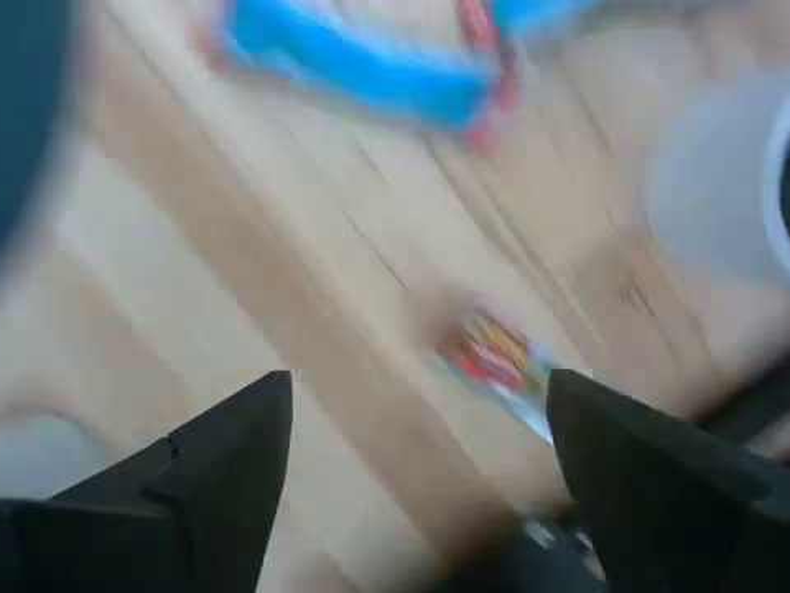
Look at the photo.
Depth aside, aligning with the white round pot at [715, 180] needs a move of 5 in right and 1 in up.
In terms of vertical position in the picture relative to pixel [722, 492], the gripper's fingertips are further up.
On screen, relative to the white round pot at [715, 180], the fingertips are lower.
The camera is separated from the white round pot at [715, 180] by 8 in.
